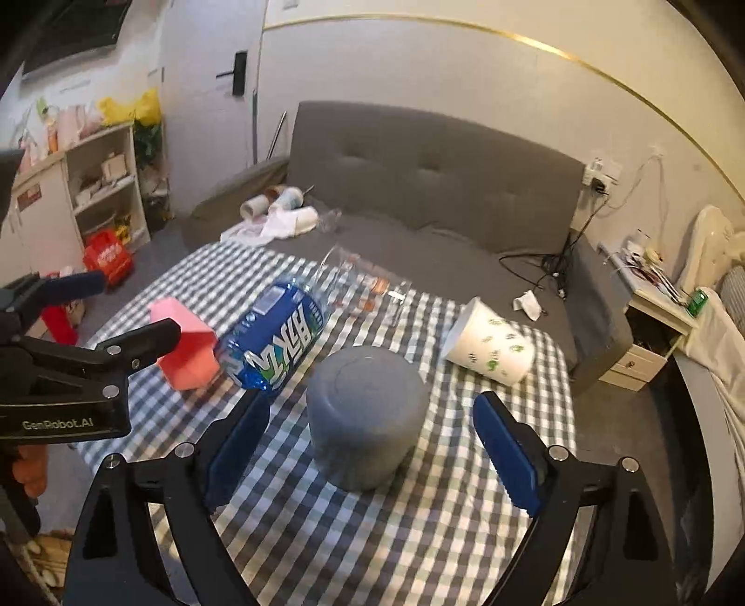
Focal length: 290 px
(1) width of the blue-labelled bottle?
Solution: 6.3 cm.
(2) Which one is more in the foreground, the blue-labelled bottle or the white paper cup at 482,341?
Solution: The blue-labelled bottle.
